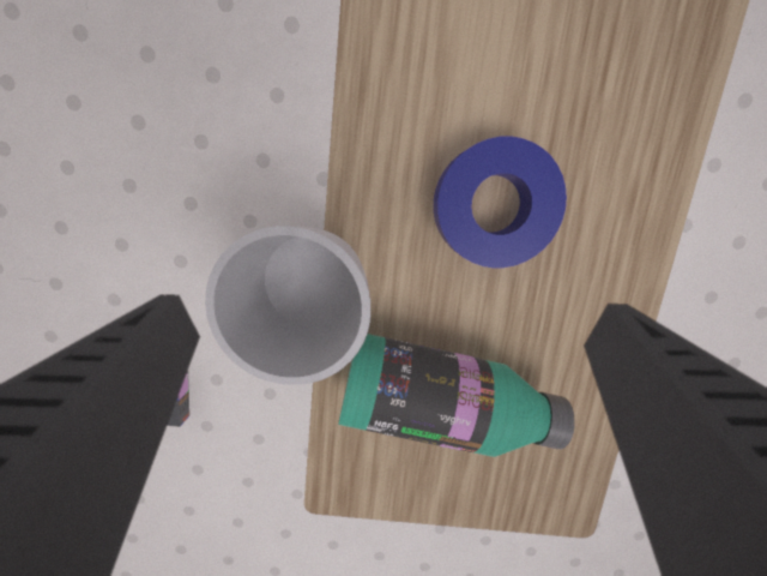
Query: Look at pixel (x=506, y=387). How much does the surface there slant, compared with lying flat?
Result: 55°.
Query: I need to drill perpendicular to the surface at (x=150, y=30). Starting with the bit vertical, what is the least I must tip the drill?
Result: 0°.
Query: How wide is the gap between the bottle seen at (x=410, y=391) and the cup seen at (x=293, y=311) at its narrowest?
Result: 3 millimetres.
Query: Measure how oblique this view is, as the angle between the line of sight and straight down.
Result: 13°.
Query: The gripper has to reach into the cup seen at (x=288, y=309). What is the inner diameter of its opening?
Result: 66 millimetres.
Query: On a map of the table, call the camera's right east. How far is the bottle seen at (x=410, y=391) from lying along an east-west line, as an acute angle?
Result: 13°.
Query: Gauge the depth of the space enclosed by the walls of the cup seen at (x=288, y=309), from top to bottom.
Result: 57 millimetres.
